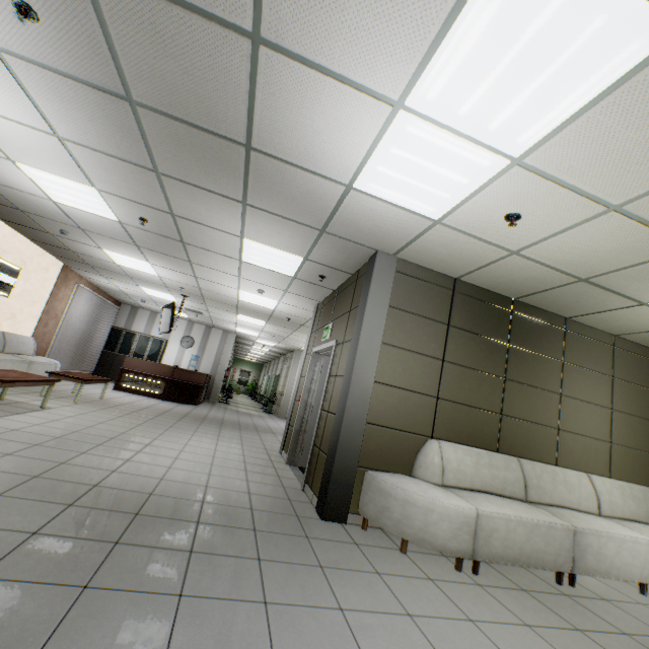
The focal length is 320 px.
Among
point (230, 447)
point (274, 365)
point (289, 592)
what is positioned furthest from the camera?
point (274, 365)

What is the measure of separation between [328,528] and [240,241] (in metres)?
4.03

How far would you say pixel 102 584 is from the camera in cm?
181

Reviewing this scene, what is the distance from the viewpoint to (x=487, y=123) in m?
2.21

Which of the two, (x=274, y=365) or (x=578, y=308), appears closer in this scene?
(x=578, y=308)

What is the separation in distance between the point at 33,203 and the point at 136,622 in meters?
6.50

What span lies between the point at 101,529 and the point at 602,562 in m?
4.80

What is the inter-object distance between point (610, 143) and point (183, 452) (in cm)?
589

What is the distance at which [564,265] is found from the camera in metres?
3.63

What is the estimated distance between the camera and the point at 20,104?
3.11m

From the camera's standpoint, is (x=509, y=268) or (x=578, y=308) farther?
(x=578, y=308)

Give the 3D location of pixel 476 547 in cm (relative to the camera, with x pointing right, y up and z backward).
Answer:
(144, -212, -309)

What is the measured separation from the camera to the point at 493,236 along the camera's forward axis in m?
3.43

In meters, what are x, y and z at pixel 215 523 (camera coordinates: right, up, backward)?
(-0.97, -1.76, -2.87)

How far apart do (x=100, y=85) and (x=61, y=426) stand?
15.2 ft

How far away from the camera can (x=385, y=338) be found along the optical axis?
13.6ft

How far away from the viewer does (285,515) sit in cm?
344

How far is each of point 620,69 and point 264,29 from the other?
2.00 metres

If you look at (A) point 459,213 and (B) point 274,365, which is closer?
(A) point 459,213

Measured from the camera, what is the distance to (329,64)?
6.78 feet

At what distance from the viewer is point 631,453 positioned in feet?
16.2

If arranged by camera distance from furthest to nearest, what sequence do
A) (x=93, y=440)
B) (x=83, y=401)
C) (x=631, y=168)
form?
1. (x=83, y=401)
2. (x=93, y=440)
3. (x=631, y=168)

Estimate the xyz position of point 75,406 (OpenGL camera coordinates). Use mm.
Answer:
(-5083, -1667, -6625)
